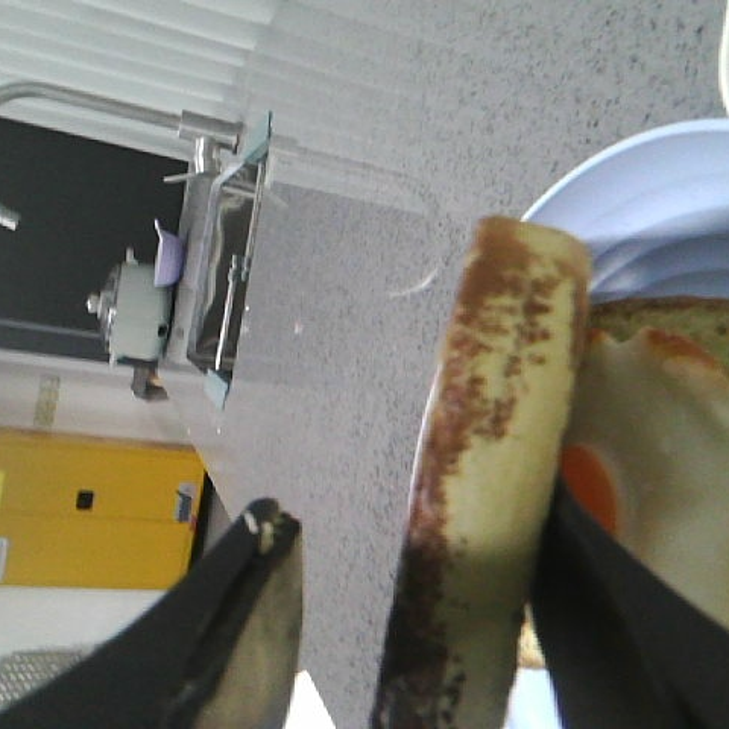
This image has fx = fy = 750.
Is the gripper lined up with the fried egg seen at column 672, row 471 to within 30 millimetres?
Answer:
no
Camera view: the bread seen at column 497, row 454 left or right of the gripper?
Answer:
right
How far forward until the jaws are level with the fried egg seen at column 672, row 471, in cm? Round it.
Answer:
4 centimetres
